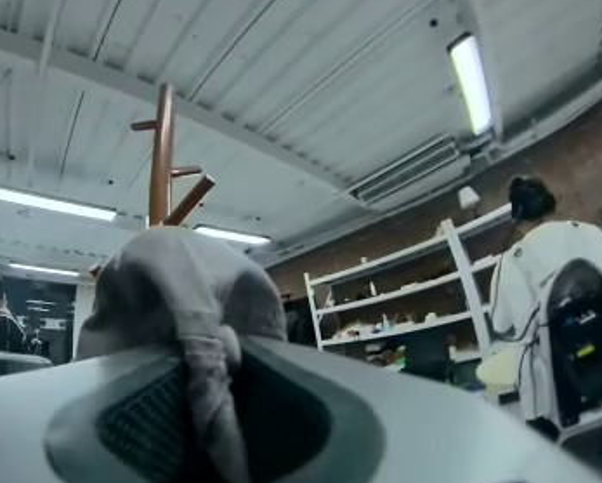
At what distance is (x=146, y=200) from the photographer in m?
2.671

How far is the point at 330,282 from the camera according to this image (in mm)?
3790

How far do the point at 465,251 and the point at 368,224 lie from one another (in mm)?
1431

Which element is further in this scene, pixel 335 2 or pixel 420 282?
pixel 420 282

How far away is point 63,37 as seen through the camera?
0.805 meters

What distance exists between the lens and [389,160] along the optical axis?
316.0cm

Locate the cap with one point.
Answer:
[170, 287]

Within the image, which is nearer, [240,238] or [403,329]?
[403,329]

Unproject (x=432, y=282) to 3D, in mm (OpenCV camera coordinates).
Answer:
(1464, 463, 2953)

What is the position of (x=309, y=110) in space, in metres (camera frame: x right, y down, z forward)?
(0.113, -1.077, 2.057)

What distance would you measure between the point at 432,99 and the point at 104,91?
2733mm

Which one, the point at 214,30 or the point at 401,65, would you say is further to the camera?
the point at 401,65

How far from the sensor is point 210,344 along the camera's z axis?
94mm

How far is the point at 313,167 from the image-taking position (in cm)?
276.7

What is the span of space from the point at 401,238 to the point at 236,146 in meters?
2.582

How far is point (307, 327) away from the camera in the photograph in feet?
12.868

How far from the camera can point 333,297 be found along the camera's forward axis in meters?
3.804

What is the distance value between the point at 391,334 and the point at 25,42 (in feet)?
13.386
